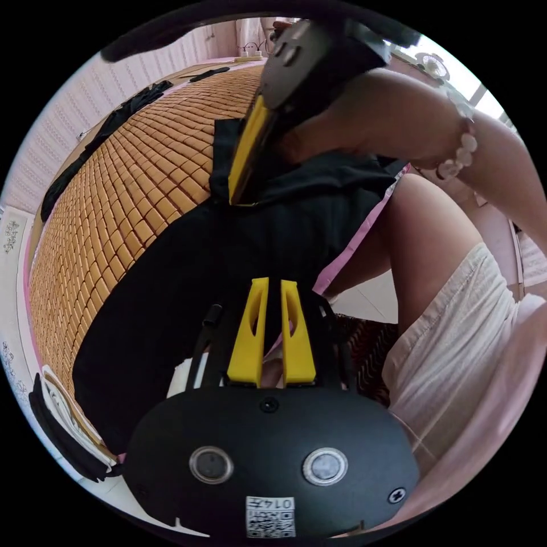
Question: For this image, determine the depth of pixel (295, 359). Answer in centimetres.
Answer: 6.8

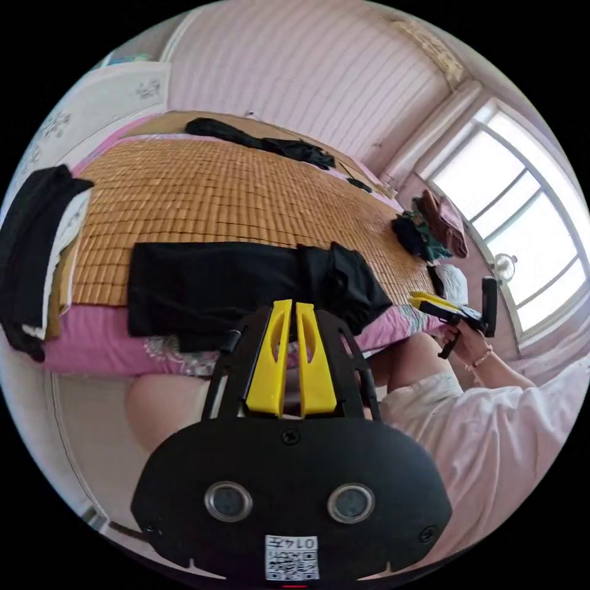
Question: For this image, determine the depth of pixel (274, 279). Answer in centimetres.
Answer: 42.2

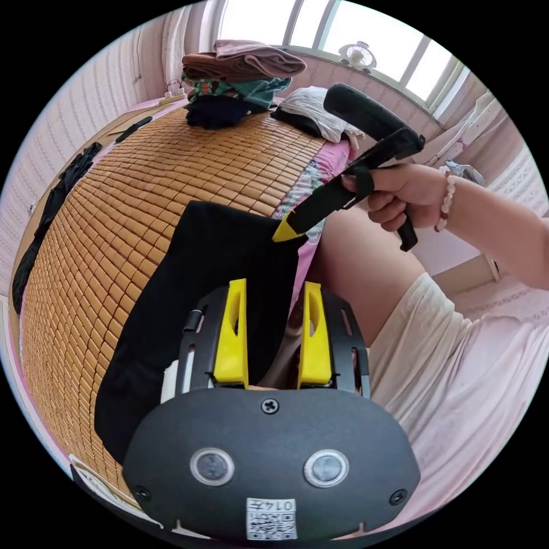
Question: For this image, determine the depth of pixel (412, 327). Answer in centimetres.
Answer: 18.4

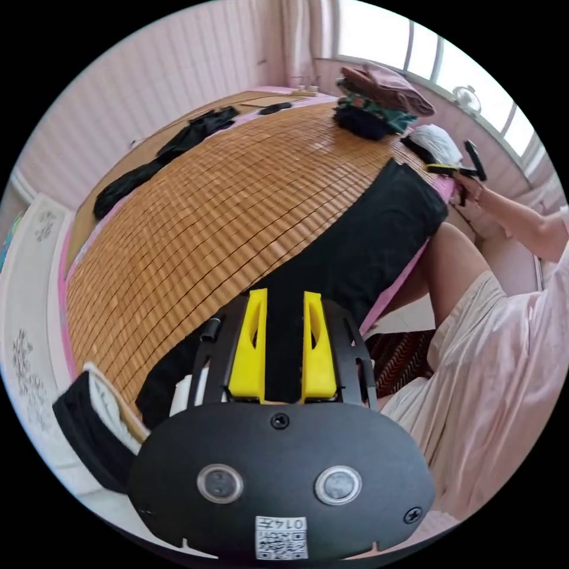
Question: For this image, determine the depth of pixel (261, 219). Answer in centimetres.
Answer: 45.8

